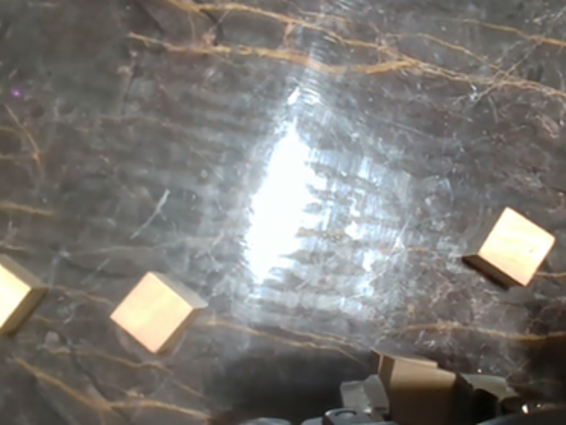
### Camera-to-pixel column 34, row 231 range?
24.8 cm

### Depth of pixel column 361, row 35 from the viewer?
25.7 cm

### Could you estimate how far pixel column 132, row 12 is from the camera?
25.7 cm

### Which of these is closer to the viewer: pixel column 540, row 85 or the small tan block at column 416, row 386?
The small tan block at column 416, row 386

### Tell me if pixel column 113, row 119 is nearer to the camera than 60 cm. True or false?
True

### How far into the scene is pixel column 132, row 88, counting from the camera?
25.4 cm

